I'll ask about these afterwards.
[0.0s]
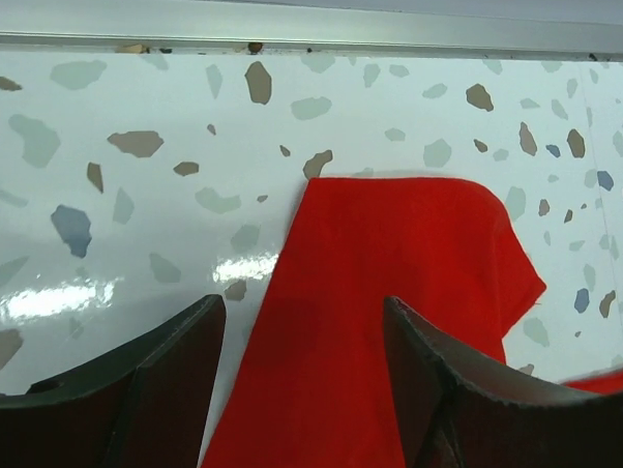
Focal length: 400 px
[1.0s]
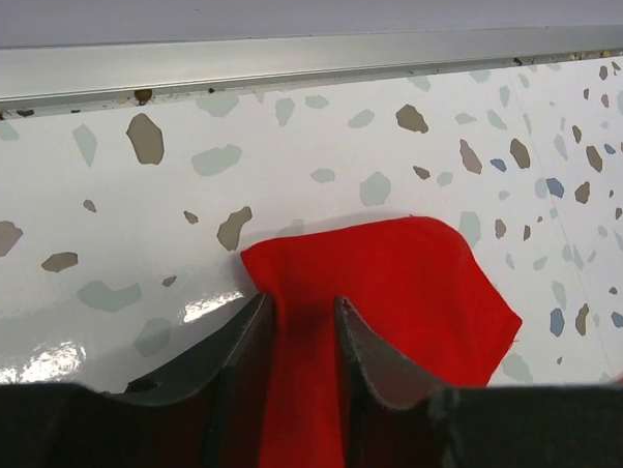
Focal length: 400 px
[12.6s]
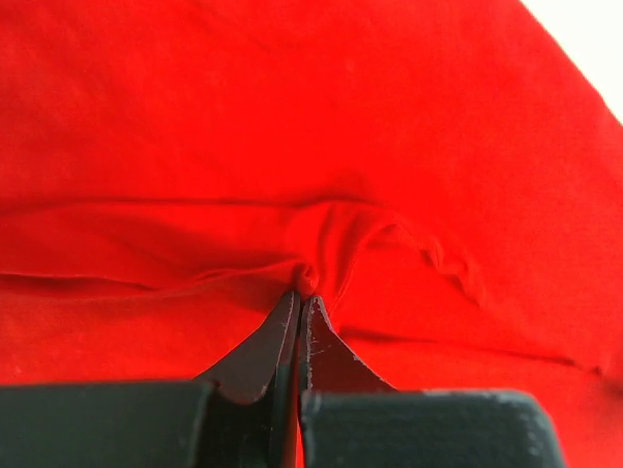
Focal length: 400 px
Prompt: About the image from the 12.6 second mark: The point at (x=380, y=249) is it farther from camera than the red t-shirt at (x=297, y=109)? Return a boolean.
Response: true

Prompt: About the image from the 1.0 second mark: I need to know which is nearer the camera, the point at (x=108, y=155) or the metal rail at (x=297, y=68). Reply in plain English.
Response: The closer one is the point at (x=108, y=155).

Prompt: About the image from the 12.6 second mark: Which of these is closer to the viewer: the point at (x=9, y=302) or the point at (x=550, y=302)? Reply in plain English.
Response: It looks like the point at (x=9, y=302) is nearer.

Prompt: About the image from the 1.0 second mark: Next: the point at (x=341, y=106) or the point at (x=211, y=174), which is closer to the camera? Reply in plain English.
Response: The point at (x=211, y=174) is nearer.

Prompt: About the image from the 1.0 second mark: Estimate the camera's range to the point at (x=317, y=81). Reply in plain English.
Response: It's about 20.2 cm away.

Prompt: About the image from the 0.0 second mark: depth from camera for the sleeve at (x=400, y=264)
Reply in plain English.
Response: I'd estimate 19.6 cm.

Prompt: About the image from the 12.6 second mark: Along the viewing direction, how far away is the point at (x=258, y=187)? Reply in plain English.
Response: Somewhere near 15.9 cm.

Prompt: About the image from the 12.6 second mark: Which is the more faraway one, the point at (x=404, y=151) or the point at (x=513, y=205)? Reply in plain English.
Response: The point at (x=513, y=205).

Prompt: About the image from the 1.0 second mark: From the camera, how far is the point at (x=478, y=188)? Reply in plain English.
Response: Somewhere near 21.5 cm.

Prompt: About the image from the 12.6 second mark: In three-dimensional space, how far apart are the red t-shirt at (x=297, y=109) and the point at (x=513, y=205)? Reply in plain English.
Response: roughly 11.8 cm

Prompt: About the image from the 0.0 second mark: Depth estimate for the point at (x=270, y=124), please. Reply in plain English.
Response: Around 19.1 cm.

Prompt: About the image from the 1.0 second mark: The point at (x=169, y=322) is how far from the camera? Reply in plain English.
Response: Depth: 14.7 cm.

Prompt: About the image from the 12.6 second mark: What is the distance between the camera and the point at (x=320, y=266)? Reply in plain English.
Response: Maybe 17.4 cm.

